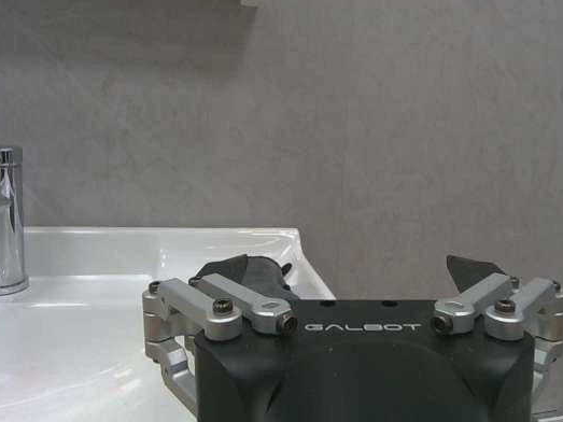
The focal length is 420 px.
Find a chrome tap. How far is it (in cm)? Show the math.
Pixel: (8, 279)
Endpoints: (8, 146), (8, 293)
Span in pixels = 293 - 146 = 147 px
Real span: about 18.9 cm
Distance = focal length * real span / span in pixels = 420 * 18.9 / 147 = 54.0 cm
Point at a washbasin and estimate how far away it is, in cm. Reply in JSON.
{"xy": [68, 360], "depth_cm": 50.2}
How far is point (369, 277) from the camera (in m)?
0.770
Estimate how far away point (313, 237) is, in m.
0.735
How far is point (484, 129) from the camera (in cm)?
81.3
